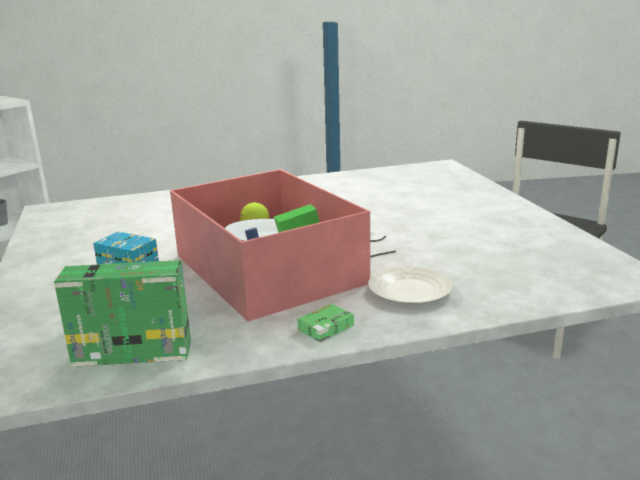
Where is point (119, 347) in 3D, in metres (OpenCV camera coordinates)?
(-0.355, 0.190, 1.151)

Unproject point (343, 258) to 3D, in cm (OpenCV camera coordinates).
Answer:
(5.0, 3.9, 137.2)

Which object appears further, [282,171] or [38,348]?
[282,171]

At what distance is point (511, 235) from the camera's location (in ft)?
5.481

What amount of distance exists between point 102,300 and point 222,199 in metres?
0.563

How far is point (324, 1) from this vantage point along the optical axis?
422.1 cm

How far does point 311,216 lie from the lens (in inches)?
56.37

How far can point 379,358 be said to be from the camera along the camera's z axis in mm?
1198

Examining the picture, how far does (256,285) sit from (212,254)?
0.161 m

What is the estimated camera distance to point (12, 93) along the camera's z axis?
4214mm

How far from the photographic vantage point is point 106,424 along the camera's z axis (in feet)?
7.605

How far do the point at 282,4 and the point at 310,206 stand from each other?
122.36 inches

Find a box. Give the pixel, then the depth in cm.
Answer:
(297, 218), 142.4 cm

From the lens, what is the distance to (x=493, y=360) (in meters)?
2.625

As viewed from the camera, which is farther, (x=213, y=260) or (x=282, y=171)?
(x=282, y=171)

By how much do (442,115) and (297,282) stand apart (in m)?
3.527

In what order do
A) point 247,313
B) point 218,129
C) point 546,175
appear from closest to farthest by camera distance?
point 247,313
point 218,129
point 546,175

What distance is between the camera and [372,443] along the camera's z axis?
218.3 centimetres
